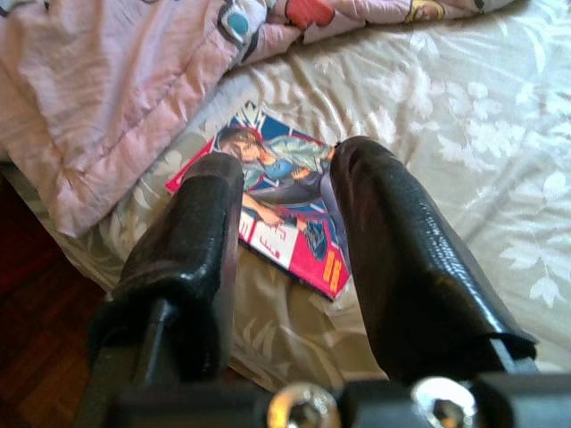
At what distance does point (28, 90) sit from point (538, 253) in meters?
0.550

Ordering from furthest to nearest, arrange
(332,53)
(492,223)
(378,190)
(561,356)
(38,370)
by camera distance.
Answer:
(38,370)
(332,53)
(492,223)
(561,356)
(378,190)

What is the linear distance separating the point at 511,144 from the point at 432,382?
1.520 feet

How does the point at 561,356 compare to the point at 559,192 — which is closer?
the point at 561,356

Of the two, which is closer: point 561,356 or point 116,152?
point 561,356

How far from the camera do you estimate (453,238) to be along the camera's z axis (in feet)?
0.229

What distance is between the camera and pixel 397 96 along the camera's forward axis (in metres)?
0.466

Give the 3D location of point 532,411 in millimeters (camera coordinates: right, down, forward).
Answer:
(36, 29, 51)

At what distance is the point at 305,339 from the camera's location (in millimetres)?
325

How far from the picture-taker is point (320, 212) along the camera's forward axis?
1.174 ft

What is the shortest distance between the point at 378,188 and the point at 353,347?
0.276 meters

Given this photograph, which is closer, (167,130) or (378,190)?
(378,190)

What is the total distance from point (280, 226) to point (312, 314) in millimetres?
88

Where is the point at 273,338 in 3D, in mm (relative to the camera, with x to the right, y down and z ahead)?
(-8, 119, 335)

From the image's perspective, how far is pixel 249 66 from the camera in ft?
1.551

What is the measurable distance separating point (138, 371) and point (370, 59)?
52.3 cm

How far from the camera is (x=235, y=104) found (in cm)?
43.9

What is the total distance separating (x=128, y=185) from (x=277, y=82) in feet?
0.749

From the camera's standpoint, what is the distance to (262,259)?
342 mm

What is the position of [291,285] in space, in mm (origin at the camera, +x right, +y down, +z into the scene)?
(8, 70, 333)

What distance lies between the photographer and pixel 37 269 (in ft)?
2.587

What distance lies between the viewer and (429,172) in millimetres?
405

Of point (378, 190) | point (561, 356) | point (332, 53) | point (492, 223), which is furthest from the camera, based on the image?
point (332, 53)
